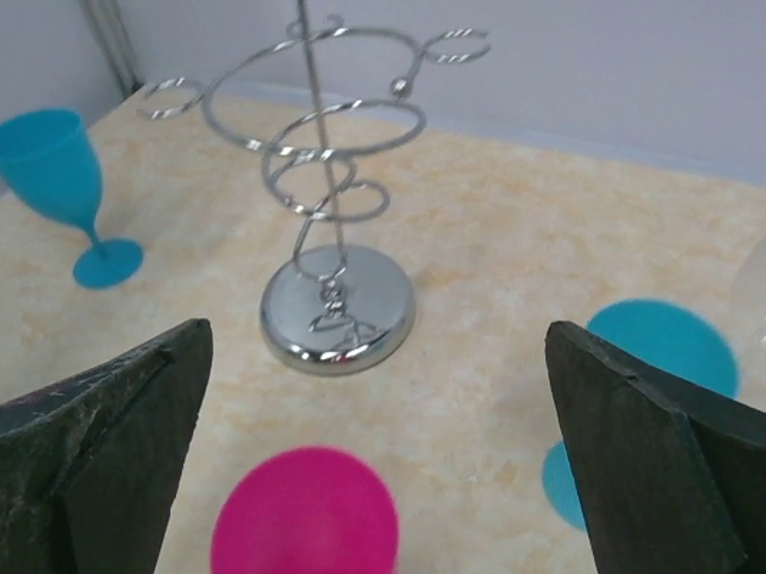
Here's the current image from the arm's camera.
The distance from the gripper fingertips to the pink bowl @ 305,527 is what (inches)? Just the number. 8.0
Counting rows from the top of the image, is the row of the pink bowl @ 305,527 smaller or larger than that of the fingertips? larger
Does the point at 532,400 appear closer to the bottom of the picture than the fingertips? yes
